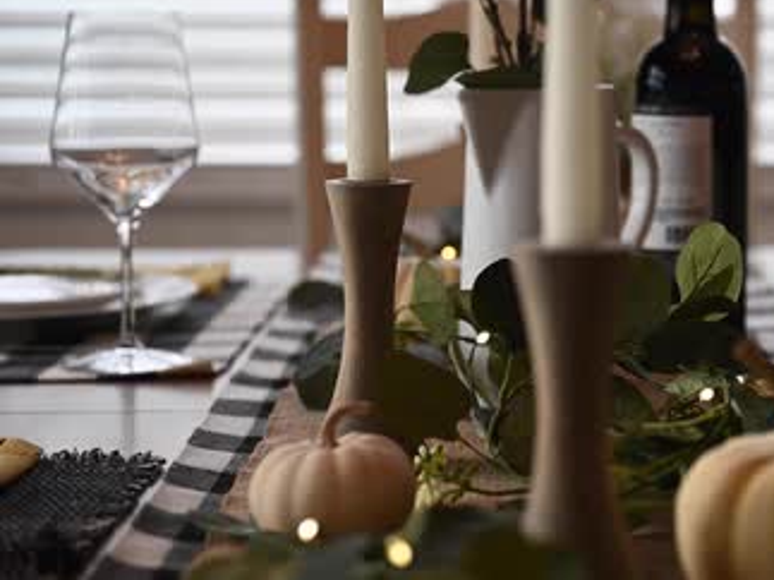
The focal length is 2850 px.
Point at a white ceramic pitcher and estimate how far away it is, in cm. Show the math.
Position in the image: (521, 173)
Opposite edges: (466, 178), (657, 168)
Size in pixels = sqrt((657 - 466)^2 + (178 - 168)^2) = 191 px
Physical size ≈ 11.1 cm
Distance from the camera = focal length * physical size / size in pixels = 2850 * 11.1 / 191 = 165.6 cm
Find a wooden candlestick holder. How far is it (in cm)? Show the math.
Position in the image: (365, 284)
Opposite edges: (358, 430), (375, 180)
Size in pixels = sqrt((375 - 358)^2 + (430 - 180)^2) = 251 px
Physical size ≈ 12.9 cm
Distance from the camera = focal length * physical size / size in pixels = 2850 * 12.9 / 251 = 146.5 cm
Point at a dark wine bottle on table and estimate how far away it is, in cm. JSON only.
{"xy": [696, 106], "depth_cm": 194.0}
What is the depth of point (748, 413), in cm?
143.4
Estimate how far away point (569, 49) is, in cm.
118.2
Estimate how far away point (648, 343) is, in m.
1.526
